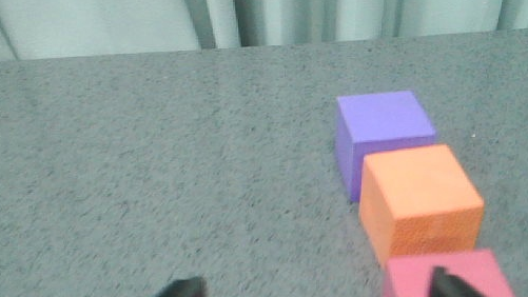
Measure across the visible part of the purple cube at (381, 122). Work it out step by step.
Actual size ≈ 7.7 cm
Edge pixels: (336, 157), (415, 98)
Size in pixels = √((415 - 336)² + (157 - 98)²) = 99 px
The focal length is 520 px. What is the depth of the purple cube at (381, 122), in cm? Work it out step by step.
Depth = focal length × actual size / size in pixels = 520 × 7.7 / 99 = 40.4 cm
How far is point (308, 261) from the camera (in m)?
0.357
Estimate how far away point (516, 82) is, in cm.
53.1
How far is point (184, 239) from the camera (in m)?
0.372
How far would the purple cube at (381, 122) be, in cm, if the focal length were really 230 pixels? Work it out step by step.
Depth = focal length × actual size / size in pixels = 230 × 7.7 / 99 = 17.9 cm
